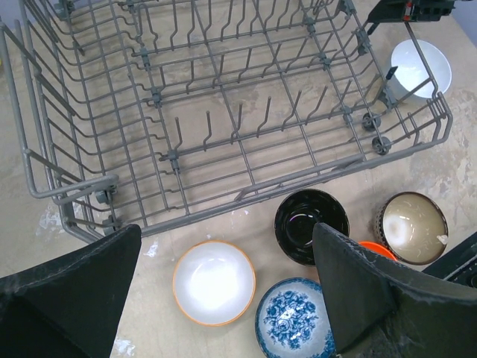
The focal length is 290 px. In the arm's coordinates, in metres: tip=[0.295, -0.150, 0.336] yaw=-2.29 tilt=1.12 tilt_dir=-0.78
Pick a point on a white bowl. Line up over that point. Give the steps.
White bowl: at (214, 274)
Spot straight below the gripper: (211, 254)
Offset right in the image ~ 0.005 m
Offset up in the image ~ -0.027 m
Image right, in the arm's axes = (cos(yaw), sin(yaw)) = (cos(-2.29), sin(-2.29)) = (-0.659, -0.752)
Image up, in the arm's axes = (-sin(yaw), cos(yaw)) = (0.752, -0.659)
Move = offset right * image right + offset up * image up = 0.005 * (-0.659, -0.752) + (-0.027) * (0.752, -0.659) = (-0.024, 0.014) m
New position = tip + move = (0.295, -0.150) + (-0.024, 0.014) = (0.271, -0.136) m
Distance to move = sqrt((-0.024)**2 + 0.014**2) = 0.028 m
Lined up to begin with (within 0.02 m)? 0.028 >= 0.02, so no
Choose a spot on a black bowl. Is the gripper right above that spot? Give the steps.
Black bowl: at (308, 206)
Spot straight below the gripper: (211, 254)
Offset right in the image ~ 0.151 m
Offset up in the image ~ 0.074 m
Image right, in the arm's axes = (cos(yaw), sin(yaw)) = (cos(-2.29), sin(-2.29)) = (-0.659, -0.752)
Image up, in the arm's axes = (-sin(yaw), cos(yaw)) = (0.752, -0.659)
Move = offset right * image right + offset up * image up = 0.151 * (-0.659, -0.752) + 0.074 * (0.752, -0.659) = (-0.044, -0.162) m
New position = tip + move = (0.295, -0.150) + (-0.044, -0.162) = (0.251, -0.312) m
Distance to move = sqrt((-0.044)**2 + (-0.162)**2) = 0.168 m
Lined up (within 0.02 m)? 0.168 >= 0.02, so no
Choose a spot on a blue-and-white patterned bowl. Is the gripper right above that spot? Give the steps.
Blue-and-white patterned bowl: at (292, 324)
Spot straight below the gripper: (211, 254)
Offset right in the image ~ 0.124 m
Offset up in the image ~ -0.101 m
Image right, in the arm's axes = (cos(yaw), sin(yaw)) = (cos(-2.29), sin(-2.29)) = (-0.659, -0.752)
Image up, in the arm's axes = (-sin(yaw), cos(yaw)) = (0.752, -0.659)
Move = offset right * image right + offset up * image up = 0.124 * (-0.659, -0.752) + (-0.101) * (0.752, -0.659) = (-0.158, -0.027) m
New position = tip + move = (0.295, -0.150) + (-0.158, -0.027) = (0.137, -0.177) m
Distance to move = sqrt((-0.158)**2 + (-0.027)**2) = 0.160 m
Lined up (within 0.02 m)? 0.160 >= 0.02, so no
